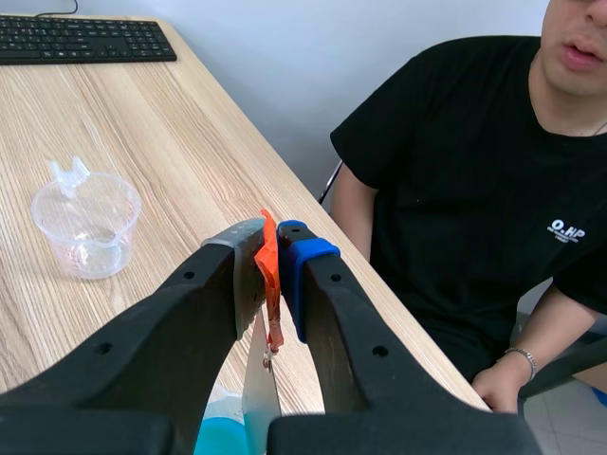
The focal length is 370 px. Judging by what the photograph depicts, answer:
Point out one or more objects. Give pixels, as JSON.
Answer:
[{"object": "orange tag", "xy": [269, 284]}]

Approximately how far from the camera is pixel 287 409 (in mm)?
385

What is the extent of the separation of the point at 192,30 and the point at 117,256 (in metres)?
0.62

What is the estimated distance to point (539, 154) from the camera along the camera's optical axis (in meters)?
0.52

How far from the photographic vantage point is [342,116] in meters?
0.92

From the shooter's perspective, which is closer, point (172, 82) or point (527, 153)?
point (527, 153)

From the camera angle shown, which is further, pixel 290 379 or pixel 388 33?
pixel 388 33

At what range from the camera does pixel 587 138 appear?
49.4cm

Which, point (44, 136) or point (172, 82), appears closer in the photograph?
point (44, 136)

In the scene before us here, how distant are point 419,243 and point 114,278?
472 millimetres

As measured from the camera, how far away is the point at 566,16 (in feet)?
1.29

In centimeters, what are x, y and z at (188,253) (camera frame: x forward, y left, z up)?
(46.3, 15.1, -3.5)

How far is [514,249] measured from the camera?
588mm

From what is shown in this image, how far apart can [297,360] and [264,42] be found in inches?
26.53

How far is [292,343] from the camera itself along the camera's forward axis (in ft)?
1.41

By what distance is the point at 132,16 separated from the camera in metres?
0.77

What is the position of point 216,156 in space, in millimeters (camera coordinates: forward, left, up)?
(584, 146, 108)

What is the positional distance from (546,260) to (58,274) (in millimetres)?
679
